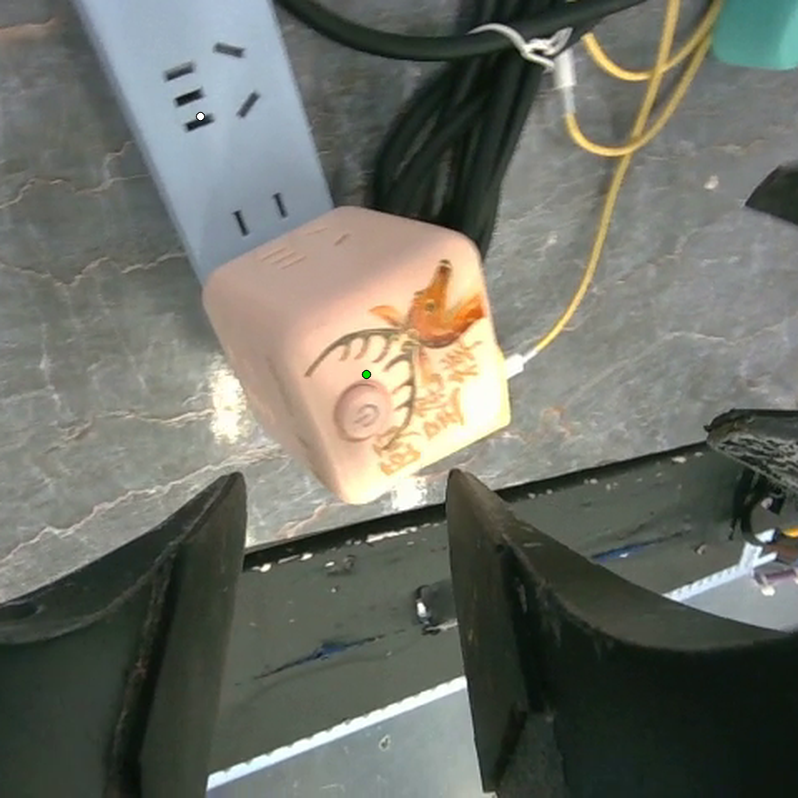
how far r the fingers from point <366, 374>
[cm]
about 2.5 cm

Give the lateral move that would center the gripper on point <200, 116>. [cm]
left: 3.7 cm

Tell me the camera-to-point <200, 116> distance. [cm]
about 16.8 cm

